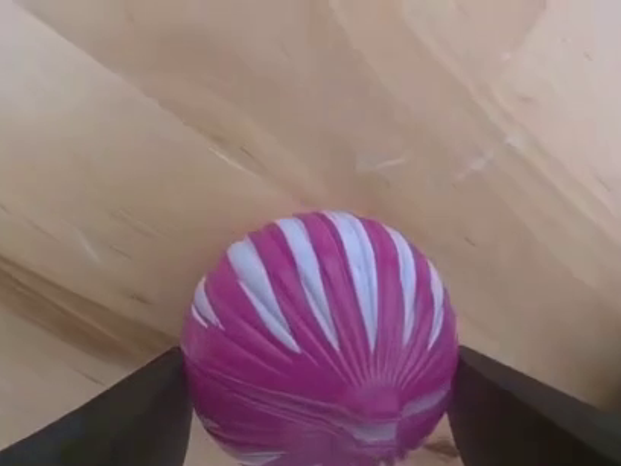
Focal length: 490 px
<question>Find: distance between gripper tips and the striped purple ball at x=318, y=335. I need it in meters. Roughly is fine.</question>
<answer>about 0.03 meters</answer>
